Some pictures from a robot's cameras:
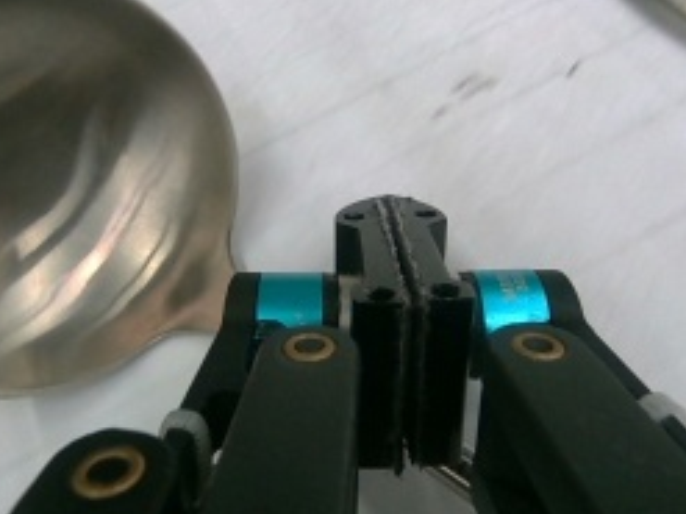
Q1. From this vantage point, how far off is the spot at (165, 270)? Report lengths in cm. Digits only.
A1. 10.4

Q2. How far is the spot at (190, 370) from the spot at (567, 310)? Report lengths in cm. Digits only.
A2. 6.4

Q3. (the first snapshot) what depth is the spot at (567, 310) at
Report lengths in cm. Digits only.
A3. 7.3

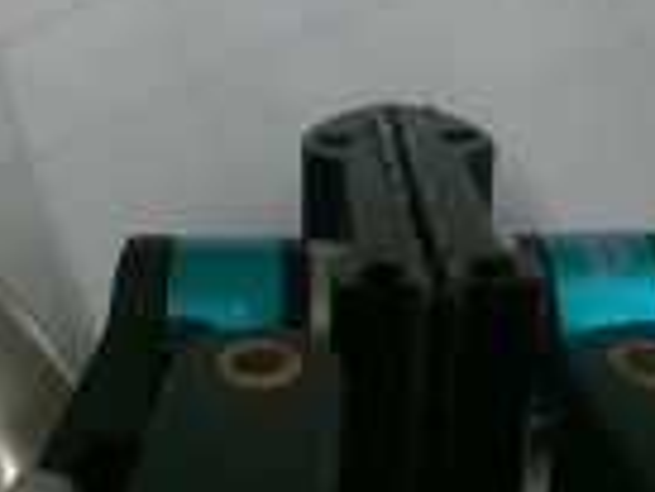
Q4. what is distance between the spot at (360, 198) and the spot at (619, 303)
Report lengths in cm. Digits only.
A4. 2.1

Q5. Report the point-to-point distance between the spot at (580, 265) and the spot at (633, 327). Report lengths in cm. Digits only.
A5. 0.8

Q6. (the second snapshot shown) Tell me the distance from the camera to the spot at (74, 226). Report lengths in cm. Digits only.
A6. 12.3

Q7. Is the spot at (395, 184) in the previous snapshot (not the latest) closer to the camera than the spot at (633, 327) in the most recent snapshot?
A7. No

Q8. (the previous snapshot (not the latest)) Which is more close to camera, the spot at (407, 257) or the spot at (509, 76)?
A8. spot at (407, 257)

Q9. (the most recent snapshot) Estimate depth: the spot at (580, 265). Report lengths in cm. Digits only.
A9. 7.8

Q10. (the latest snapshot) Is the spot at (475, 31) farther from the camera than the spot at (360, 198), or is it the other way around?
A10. spot at (475, 31)

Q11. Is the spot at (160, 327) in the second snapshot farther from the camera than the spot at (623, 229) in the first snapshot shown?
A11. No

